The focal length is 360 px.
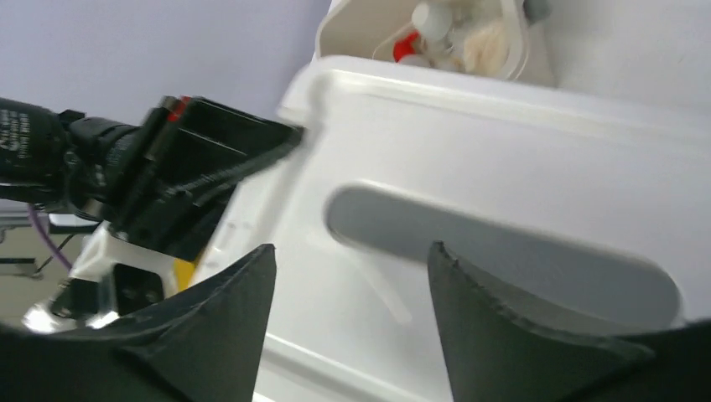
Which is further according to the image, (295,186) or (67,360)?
(295,186)

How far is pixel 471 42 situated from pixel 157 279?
46.9 centimetres

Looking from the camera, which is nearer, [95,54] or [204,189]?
[204,189]

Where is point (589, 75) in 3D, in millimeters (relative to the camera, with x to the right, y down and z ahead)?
(260, -138, 390)

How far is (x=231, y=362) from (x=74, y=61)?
82.2cm

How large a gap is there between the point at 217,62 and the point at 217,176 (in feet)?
2.13

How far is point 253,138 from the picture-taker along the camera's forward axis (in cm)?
22.4

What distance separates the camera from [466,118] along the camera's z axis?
8.00 inches

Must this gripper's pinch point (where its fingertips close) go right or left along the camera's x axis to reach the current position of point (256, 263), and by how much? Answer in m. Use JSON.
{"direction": "left", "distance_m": 0.030}

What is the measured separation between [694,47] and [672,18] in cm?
3.7

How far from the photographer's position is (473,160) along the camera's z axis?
7.64 inches

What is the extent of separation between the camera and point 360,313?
18.7cm

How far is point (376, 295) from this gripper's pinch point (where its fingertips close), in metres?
0.05

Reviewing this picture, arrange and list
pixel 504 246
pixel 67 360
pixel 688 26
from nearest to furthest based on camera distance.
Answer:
pixel 67 360
pixel 504 246
pixel 688 26

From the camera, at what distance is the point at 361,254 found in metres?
0.19

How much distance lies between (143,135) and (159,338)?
20.3 centimetres

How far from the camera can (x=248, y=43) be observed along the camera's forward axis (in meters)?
0.77

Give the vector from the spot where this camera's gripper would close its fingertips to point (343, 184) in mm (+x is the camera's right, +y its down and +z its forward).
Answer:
(-4, -28, 61)

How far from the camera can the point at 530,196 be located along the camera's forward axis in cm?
18.0

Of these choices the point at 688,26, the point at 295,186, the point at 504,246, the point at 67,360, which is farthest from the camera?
the point at 688,26

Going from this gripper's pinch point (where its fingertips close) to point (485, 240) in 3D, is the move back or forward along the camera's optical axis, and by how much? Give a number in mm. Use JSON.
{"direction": "forward", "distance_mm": 31}

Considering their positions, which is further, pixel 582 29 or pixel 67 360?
pixel 582 29

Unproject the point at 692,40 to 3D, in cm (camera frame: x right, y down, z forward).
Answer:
(31.3, -14.8, 32.7)

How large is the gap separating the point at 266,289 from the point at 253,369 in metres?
0.03

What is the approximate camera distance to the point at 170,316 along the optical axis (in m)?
0.07

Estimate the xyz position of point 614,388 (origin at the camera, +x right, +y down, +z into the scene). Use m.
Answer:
(0.035, 0.025, 0.047)

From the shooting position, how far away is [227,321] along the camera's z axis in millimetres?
91
